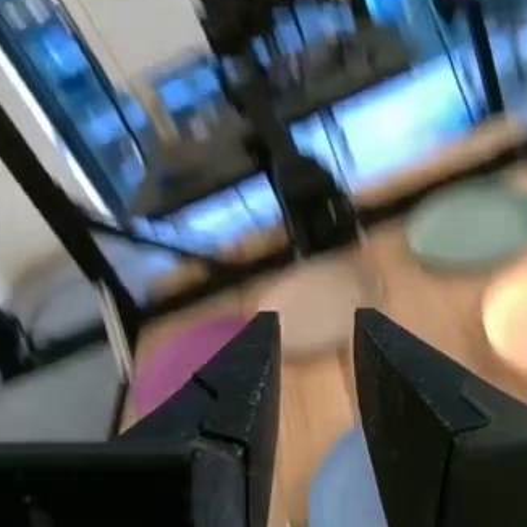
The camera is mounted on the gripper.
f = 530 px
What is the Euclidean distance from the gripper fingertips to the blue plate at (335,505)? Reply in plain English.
The Euclidean distance from the gripper fingertips to the blue plate at (335,505) is 17.2 inches.
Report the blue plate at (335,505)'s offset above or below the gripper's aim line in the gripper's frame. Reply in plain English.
The gripper's vertical error to the blue plate at (335,505), expressed in its own frame, is 13.4 inches down.
